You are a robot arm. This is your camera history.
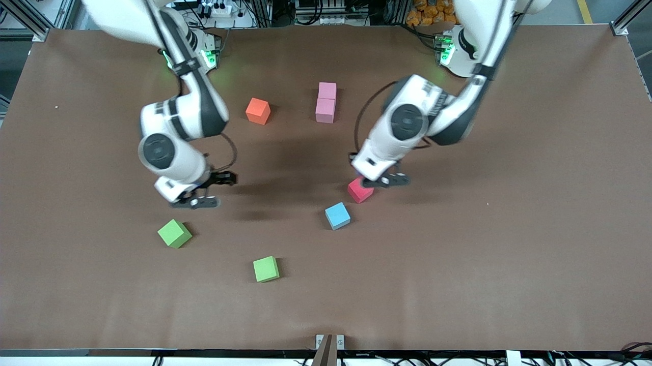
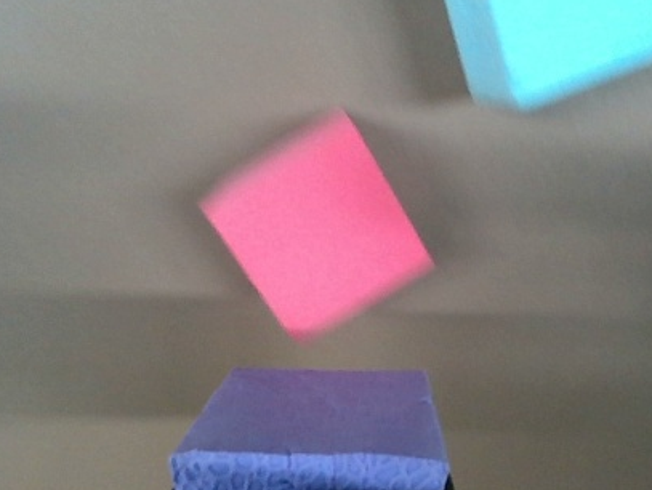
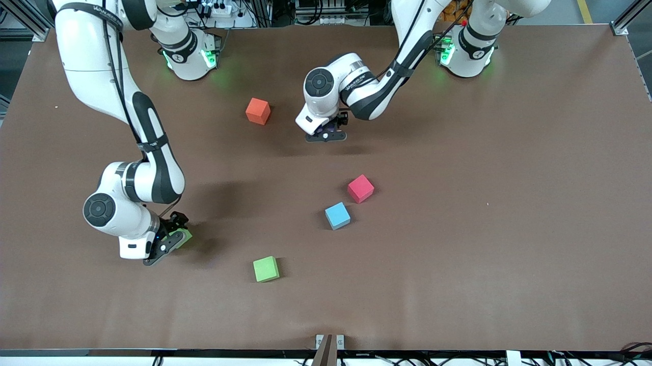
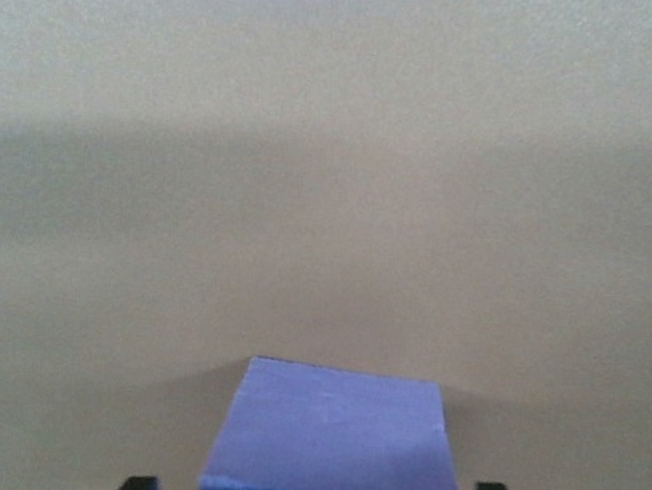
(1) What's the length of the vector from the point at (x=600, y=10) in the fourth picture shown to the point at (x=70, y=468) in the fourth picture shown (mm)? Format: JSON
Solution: {"answer_mm": 210}
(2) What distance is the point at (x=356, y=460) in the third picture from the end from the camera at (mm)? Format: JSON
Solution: {"answer_mm": 129}
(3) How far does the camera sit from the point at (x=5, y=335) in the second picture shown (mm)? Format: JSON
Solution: {"answer_mm": 286}
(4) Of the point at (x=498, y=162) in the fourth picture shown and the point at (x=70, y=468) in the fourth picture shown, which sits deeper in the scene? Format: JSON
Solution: {"answer": "point at (x=70, y=468) in the fourth picture shown"}
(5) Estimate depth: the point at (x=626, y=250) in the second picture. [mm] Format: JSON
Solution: {"answer_mm": 283}
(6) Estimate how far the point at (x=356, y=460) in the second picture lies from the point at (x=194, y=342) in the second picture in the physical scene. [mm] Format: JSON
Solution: {"answer_mm": 174}
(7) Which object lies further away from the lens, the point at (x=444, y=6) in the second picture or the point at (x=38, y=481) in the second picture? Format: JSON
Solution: {"answer": "point at (x=38, y=481) in the second picture"}
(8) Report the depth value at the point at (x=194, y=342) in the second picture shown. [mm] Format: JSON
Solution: {"answer_mm": 289}
